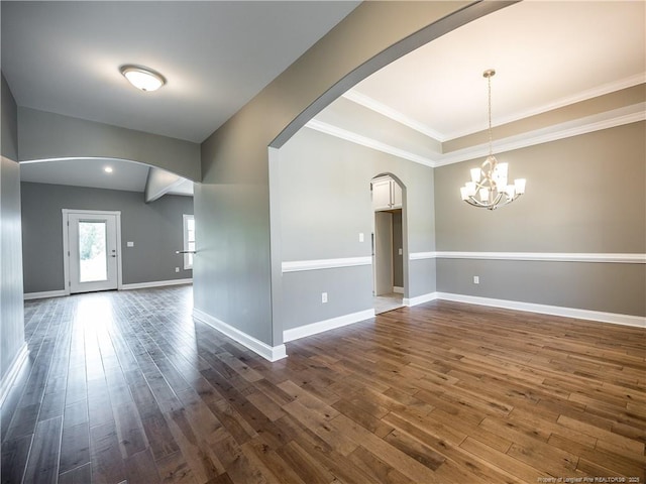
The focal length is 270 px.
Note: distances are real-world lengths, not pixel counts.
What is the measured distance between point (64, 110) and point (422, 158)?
198 inches

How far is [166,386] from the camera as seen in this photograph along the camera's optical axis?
224cm

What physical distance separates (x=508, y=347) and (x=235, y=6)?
3.80 meters

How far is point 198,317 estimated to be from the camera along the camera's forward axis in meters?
4.26

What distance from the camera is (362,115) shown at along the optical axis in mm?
3459

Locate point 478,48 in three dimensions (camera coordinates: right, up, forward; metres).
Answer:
(1.43, 1.77, 2.50)

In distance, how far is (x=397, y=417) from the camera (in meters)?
1.77

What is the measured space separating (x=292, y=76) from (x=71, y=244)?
24.9 ft

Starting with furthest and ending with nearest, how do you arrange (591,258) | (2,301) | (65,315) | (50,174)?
(50,174), (65,315), (591,258), (2,301)

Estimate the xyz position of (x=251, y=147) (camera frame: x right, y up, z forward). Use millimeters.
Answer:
(-751, 997, 2881)

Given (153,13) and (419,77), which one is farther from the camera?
(419,77)

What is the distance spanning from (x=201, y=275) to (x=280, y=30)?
11.0ft

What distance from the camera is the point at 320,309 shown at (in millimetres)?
3537

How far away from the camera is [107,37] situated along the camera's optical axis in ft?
6.38

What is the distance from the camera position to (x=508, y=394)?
2014 millimetres

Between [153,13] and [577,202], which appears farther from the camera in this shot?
[577,202]

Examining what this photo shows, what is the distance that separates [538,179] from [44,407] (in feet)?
19.9

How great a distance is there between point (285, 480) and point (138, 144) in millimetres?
3826

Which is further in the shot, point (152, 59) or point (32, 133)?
point (32, 133)

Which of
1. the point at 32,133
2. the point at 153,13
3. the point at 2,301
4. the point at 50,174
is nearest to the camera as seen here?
the point at 153,13

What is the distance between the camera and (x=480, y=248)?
474 centimetres

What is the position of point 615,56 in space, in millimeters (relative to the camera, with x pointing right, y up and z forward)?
(2856, 1810, 2666)

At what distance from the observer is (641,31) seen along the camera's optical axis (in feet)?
7.63
